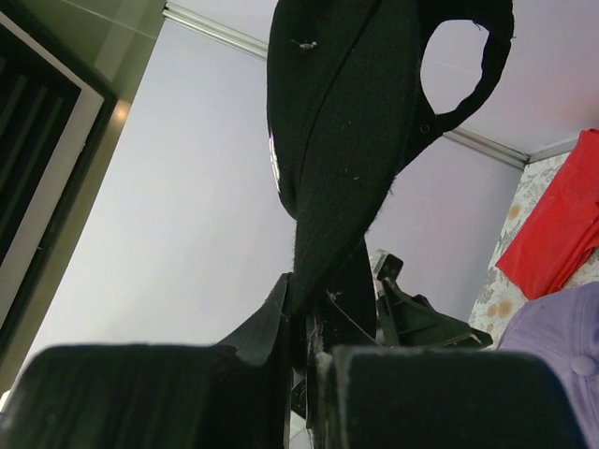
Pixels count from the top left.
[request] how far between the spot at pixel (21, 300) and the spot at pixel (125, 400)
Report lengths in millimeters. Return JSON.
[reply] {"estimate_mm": 3077}
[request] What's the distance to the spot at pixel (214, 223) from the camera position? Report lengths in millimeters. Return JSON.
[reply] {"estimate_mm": 887}
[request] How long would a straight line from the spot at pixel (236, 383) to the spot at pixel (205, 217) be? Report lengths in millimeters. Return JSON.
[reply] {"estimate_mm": 882}
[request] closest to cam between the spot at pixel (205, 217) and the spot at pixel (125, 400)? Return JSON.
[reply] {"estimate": "spot at pixel (125, 400)"}
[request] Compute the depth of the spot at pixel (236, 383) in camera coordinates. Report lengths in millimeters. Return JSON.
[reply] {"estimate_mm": 36}
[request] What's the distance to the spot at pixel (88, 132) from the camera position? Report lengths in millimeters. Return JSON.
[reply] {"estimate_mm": 2394}
